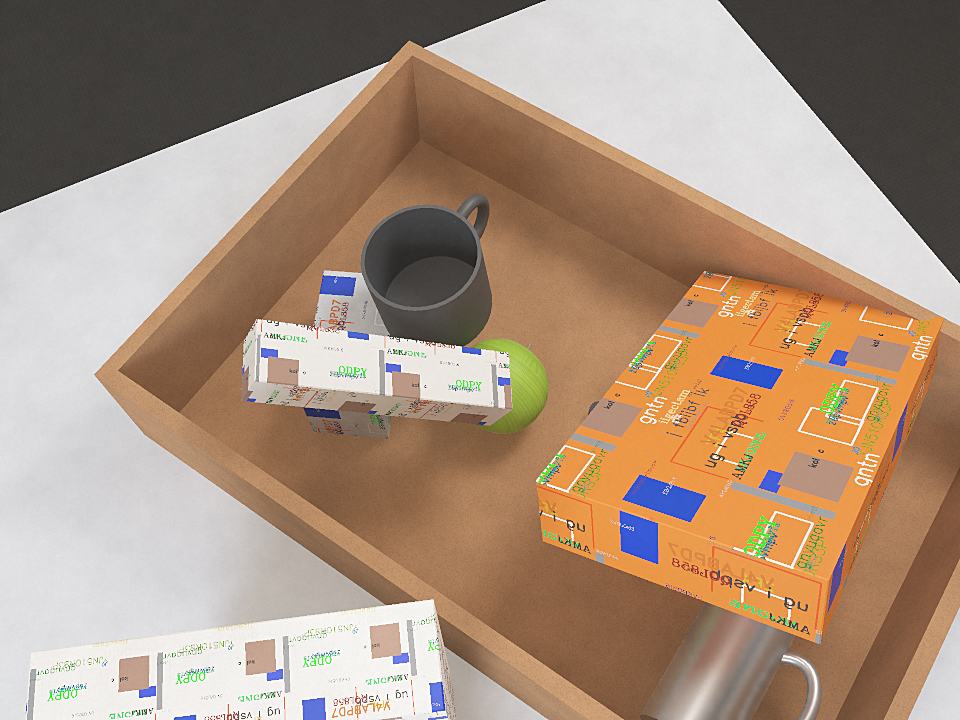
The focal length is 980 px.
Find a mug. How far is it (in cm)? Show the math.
Location: (430, 272)
Edge pixels: (362, 272), (485, 270)
Size in the image = sqrt((485 - 362)^2 + (272 - 270)^2) = 123 px
Actual size: about 9.7 cm
Distance from the camera = focal length * actual size / size in the image = 980 * 9.7 / 123 = 77.3 cm
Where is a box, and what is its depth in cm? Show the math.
Location: (374, 374)
Edge pixels: (243, 359), (510, 386)
Size in the image = sqrt((510 - 243)^2 + (386 - 359)^2) = 268 px
Actual size: about 19.4 cm
Distance from the camera = focal length * actual size / size in the image = 980 * 19.4 / 268 = 70.9 cm
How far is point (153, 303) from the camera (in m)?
0.896
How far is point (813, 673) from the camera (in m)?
0.693
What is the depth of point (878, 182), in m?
1.920
